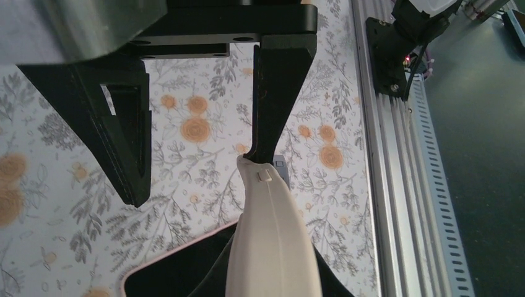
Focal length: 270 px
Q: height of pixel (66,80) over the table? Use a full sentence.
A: Measured up from the table, pixel (66,80) is at 23.6 centimeters.
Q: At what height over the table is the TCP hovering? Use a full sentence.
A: The tool tip's height over the table is 23.5 centimeters.
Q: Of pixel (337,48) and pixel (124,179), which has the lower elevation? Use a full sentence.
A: Of pixel (337,48) and pixel (124,179), pixel (337,48) is lower.
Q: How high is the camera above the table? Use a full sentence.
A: The lens's height over the table is 33.2 centimeters.
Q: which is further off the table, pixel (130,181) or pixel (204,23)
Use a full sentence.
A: Of pixel (130,181) and pixel (204,23), pixel (204,23) is higher.
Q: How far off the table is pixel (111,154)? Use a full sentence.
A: Relative to the table, the height of pixel (111,154) is 20.7 centimeters.
